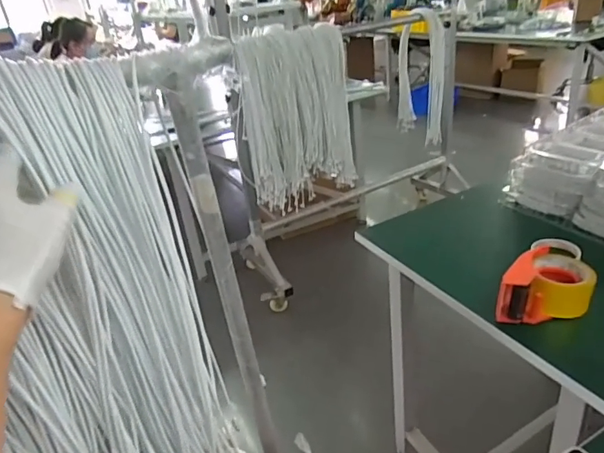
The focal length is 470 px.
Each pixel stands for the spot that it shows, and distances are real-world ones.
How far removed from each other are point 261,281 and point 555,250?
153.6 cm

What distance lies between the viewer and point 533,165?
3.314ft

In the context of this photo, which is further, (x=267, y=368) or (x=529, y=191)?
(x=267, y=368)

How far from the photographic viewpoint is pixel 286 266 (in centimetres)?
234.9

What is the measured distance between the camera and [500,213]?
110.7 centimetres

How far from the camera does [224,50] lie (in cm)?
50.2

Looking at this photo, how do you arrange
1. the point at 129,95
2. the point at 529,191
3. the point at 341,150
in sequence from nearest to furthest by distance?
the point at 129,95
the point at 529,191
the point at 341,150

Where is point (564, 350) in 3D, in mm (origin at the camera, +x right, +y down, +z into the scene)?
(397, 187, 717)

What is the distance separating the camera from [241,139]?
70.43 inches

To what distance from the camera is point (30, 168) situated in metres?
0.386

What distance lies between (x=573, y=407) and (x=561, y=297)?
0.543 feet

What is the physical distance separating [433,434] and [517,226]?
0.580 meters

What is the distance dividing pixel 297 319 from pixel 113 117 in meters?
1.714

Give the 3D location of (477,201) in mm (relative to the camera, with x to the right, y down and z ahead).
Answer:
(423, -61, 1141)

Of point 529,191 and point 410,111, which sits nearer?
point 529,191

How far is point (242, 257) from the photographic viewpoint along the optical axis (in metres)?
2.244

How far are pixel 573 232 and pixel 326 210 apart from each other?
1.318m

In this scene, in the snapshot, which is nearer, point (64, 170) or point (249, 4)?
point (64, 170)

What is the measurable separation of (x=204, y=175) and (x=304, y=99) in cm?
134.9

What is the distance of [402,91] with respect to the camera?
2303 mm

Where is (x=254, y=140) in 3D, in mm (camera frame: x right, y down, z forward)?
(-180, -324, 1799)

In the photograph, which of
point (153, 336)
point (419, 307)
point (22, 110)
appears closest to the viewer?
point (22, 110)

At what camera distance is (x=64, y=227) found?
0.332 meters
